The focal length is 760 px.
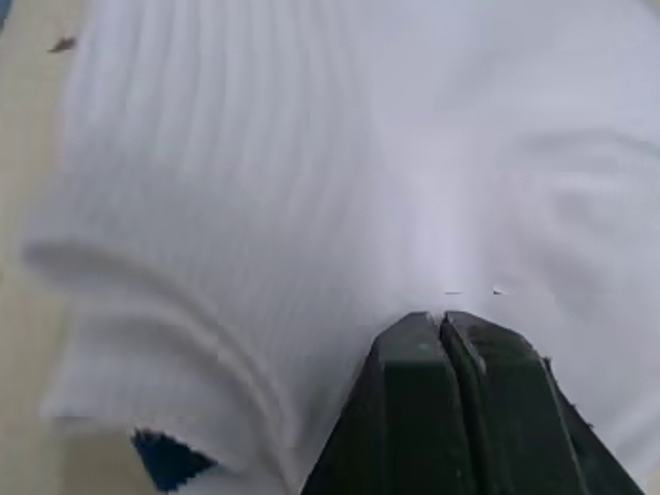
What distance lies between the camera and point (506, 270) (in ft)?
0.33

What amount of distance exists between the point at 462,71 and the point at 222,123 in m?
0.04

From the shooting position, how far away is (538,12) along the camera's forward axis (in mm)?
122

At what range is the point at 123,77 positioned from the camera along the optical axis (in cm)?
10.4

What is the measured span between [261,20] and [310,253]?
0.04 metres

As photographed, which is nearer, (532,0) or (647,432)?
(647,432)

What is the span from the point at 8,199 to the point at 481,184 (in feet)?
0.23

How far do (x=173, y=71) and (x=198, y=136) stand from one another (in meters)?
0.01

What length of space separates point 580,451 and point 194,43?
73mm

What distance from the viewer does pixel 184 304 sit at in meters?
0.09

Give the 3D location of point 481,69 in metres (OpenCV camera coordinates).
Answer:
(0.023, -0.027, 0.114)

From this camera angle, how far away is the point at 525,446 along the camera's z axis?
0.06 meters

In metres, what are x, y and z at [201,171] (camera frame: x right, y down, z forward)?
(-0.015, -0.009, 0.093)

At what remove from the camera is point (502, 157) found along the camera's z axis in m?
0.11

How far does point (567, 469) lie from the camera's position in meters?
0.06

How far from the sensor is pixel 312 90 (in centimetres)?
10.5

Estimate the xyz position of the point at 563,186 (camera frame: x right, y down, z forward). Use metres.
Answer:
(0.033, -0.009, 0.104)

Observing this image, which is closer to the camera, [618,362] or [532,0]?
[618,362]

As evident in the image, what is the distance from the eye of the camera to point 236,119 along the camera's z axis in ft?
0.32

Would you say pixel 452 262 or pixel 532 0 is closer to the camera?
pixel 452 262
